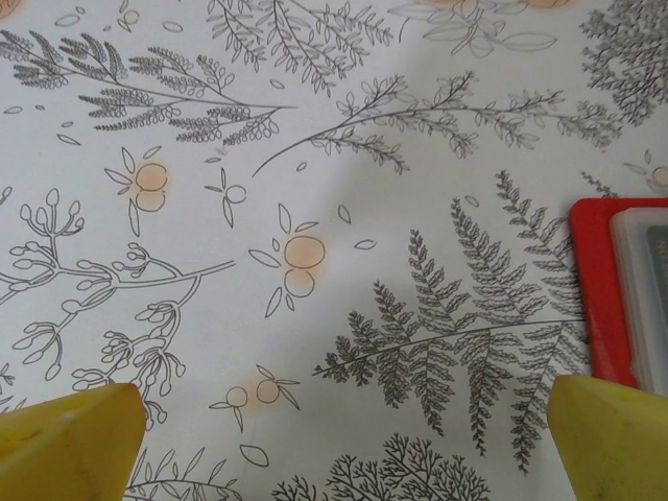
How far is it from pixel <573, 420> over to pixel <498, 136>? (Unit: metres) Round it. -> Approximately 0.10 m
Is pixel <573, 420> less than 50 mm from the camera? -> No
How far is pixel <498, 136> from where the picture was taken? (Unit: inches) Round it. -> Approximately 6 in
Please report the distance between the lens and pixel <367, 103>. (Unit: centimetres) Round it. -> Approximately 14 cm
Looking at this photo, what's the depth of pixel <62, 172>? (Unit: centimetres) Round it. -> Approximately 14 cm
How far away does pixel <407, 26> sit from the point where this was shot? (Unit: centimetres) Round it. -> Approximately 15 cm
